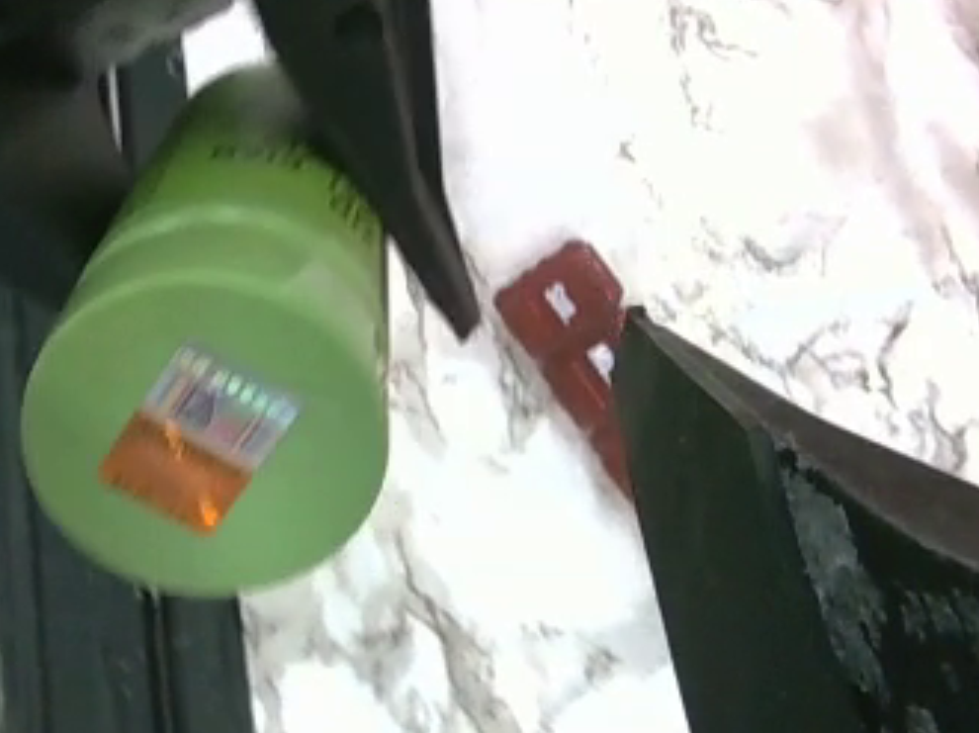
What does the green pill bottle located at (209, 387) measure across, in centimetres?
4.7 cm or so.
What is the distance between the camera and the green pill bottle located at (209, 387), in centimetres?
It's roughly 15.2 cm from the lens.
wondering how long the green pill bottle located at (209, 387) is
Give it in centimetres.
7.0 cm or so.
